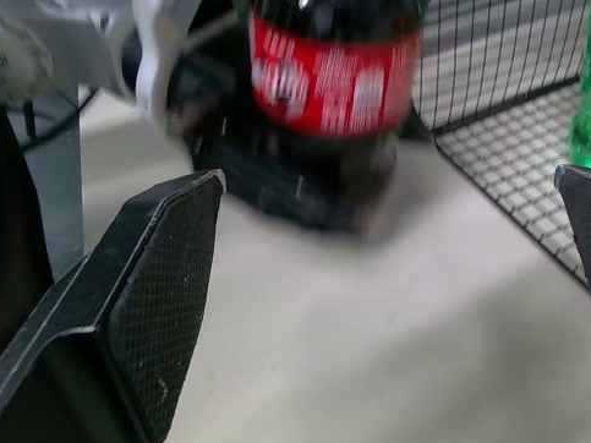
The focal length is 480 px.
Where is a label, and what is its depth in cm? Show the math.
Pixel: (341, 91)
Edges: (252, 73), (410, 88)
Apparent span = sqrt((410 - 252)^2 + (88 - 73)^2) = 159 px
Real span ≈ 6.3 cm
Depth = focal length * real span / apparent span = 480 * 6.3 / 159 = 19.0 cm
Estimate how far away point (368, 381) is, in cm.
20.2
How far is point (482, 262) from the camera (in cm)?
24.7
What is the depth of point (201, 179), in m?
0.091
